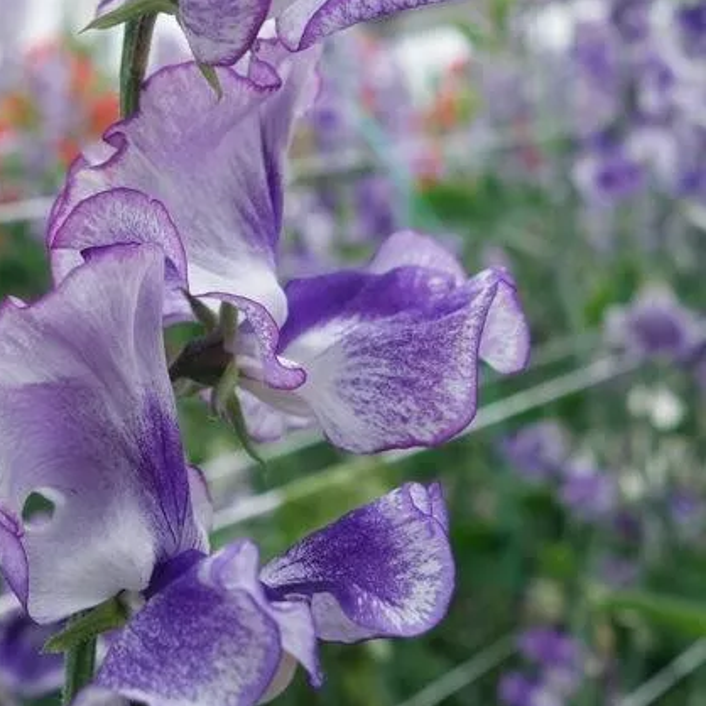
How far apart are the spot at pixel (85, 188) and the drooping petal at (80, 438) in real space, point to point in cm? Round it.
2 cm

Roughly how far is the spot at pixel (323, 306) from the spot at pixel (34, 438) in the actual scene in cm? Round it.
3 cm

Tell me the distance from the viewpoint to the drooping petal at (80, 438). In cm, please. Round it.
19 cm

